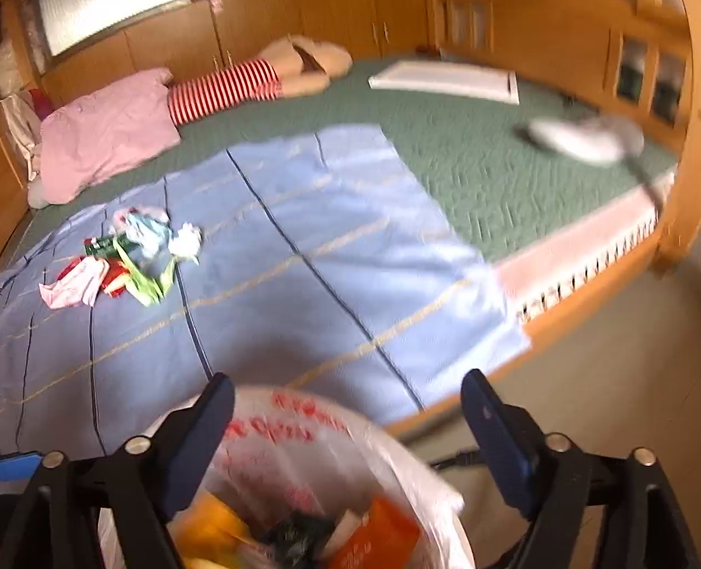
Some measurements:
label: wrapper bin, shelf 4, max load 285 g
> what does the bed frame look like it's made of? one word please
wood
> How far into the scene is the blue sheet near [299, 270], counting from the camera?
About 418 millimetres.
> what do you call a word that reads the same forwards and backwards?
it's called a palindrome.
> Tell me the distance between the camera and the pink pillow near [101, 132].
About 753 millimetres.
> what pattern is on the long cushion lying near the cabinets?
red and white stripes
> Report the depth value at the bin near [299, 423].
About 218 millimetres.
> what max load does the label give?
the label gives a max load of 285 g.
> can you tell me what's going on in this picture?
a robot gripper is over an open plastic bag of colorful wrappers, beside a wooden bed with a blue cloth and a small pile of crumpled wrappers on it.
